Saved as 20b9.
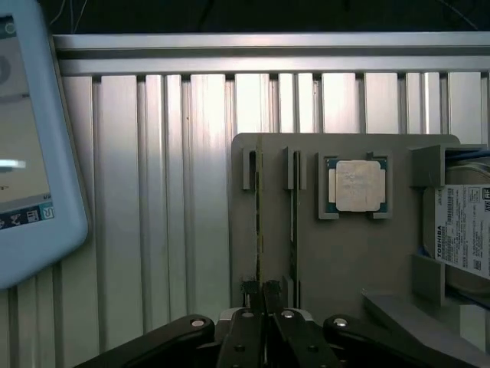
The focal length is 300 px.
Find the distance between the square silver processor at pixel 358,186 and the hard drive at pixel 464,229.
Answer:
Best guess: 0.08 meters.
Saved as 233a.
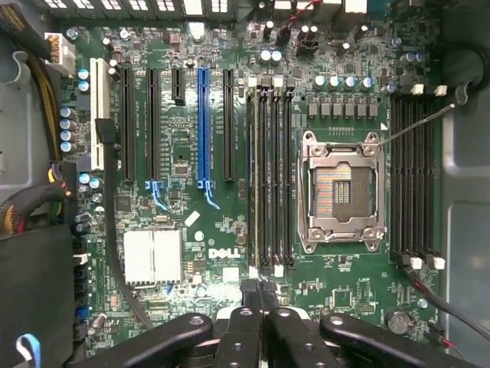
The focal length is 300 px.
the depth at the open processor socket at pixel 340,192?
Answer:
I'd say 0.26 meters.
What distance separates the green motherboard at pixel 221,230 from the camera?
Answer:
Somewhere near 0.25 meters.
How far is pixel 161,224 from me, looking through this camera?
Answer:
Depth: 0.25 meters.
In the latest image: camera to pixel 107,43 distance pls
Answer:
Around 0.23 meters.
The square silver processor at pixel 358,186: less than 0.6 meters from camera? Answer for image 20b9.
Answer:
Yes
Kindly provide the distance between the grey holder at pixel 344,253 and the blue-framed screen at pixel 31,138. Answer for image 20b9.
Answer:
approx 0.28 meters
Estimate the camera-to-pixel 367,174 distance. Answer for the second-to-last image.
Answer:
The depth is 0.25 meters.
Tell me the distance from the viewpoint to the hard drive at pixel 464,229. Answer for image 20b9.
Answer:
0.21 meters from the camera.
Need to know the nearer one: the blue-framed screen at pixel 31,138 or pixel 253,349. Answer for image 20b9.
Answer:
Closer: pixel 253,349
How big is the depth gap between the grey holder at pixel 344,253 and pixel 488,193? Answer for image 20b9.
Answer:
About 0.07 meters.
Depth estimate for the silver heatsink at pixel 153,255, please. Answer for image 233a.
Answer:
Close to 0.24 meters.
